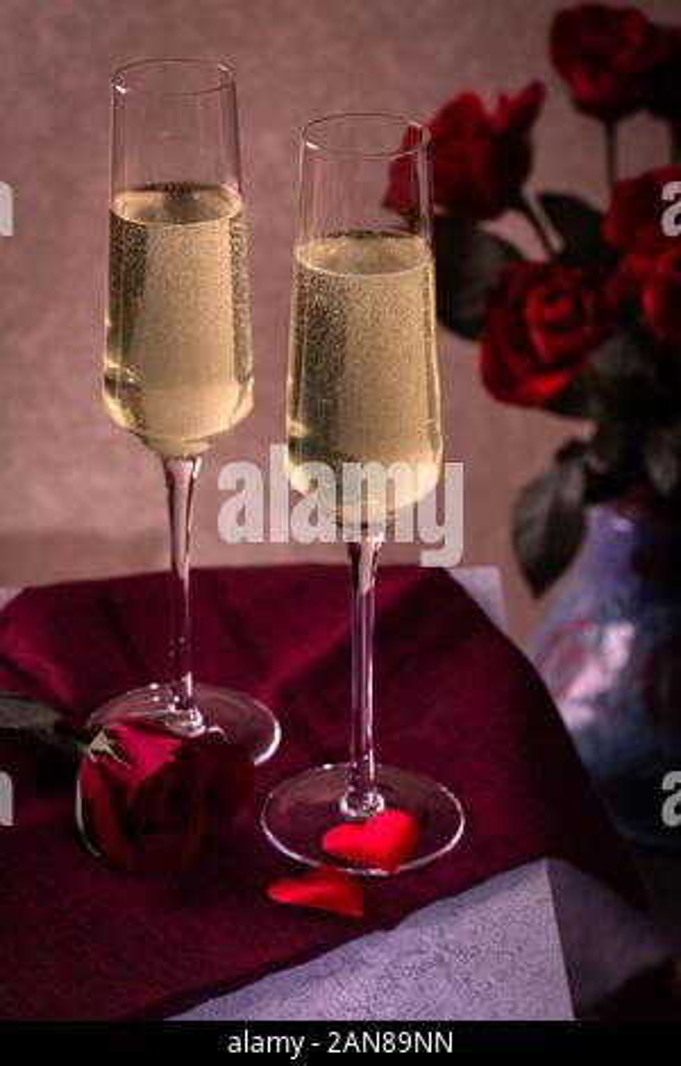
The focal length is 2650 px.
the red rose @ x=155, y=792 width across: 5.7 centimetres.
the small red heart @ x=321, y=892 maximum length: 3.0 centimetres.
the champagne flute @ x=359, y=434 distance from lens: 83.5 centimetres.
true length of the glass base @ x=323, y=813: 6.9 centimetres.
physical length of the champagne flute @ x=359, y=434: 23.7 centimetres.
